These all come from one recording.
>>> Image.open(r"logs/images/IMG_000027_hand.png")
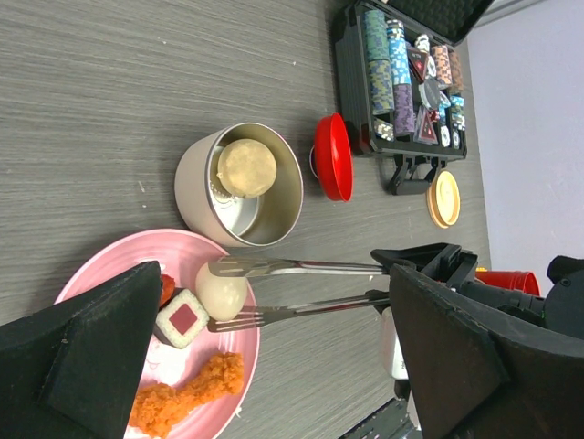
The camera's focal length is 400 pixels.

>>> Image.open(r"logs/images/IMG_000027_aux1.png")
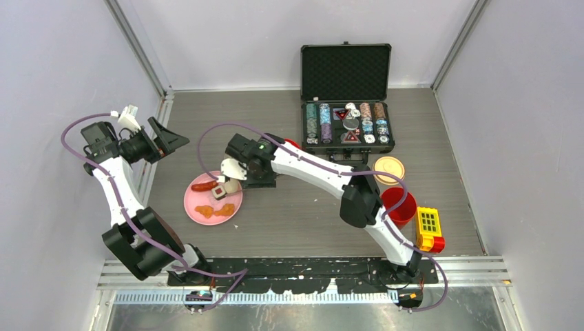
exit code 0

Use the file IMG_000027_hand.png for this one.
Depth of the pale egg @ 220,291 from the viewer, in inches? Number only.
13.9
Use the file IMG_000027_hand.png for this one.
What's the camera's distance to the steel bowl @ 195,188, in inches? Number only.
13.4
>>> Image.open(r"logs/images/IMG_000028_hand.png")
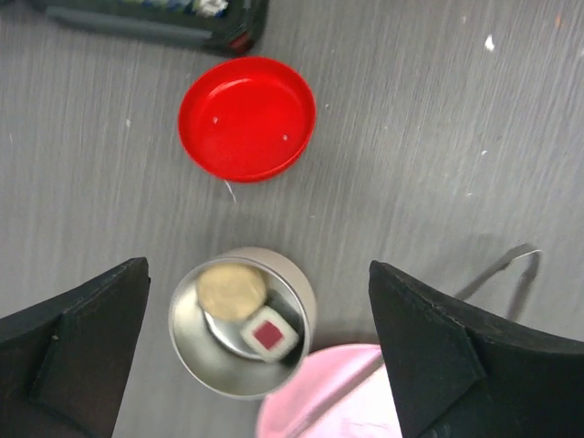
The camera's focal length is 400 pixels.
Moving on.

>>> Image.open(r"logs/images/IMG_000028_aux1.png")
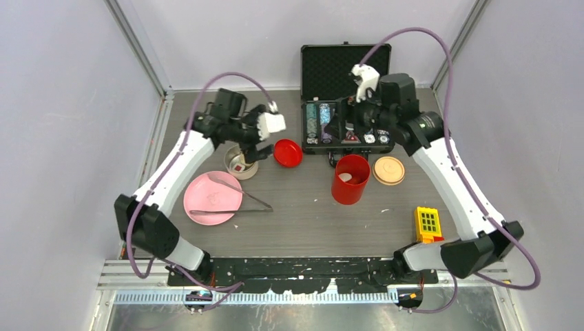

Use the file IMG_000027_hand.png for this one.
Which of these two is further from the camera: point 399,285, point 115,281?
point 399,285
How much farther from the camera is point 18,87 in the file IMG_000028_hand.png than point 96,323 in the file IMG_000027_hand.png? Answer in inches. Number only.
11.8
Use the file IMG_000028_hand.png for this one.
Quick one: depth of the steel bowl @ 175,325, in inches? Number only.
12.7
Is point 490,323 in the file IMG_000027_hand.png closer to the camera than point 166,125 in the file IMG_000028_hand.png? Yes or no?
Yes.
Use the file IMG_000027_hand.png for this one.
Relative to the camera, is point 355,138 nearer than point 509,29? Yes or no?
Yes.
